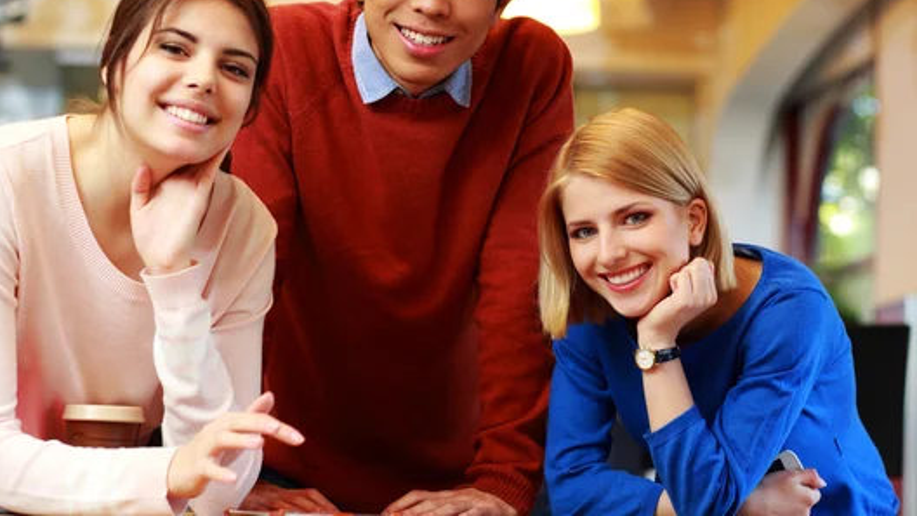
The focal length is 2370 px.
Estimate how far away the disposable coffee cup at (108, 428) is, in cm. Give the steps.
Endpoints: (62, 419), (144, 421)
Actual size ≈ 6.9 cm
Size in pixels = √((144 − 62)² + (421 − 419)²) = 82 px
Depth = focal length × actual size / size in pixels = 2370 × 6.9 / 82 = 199.4 cm
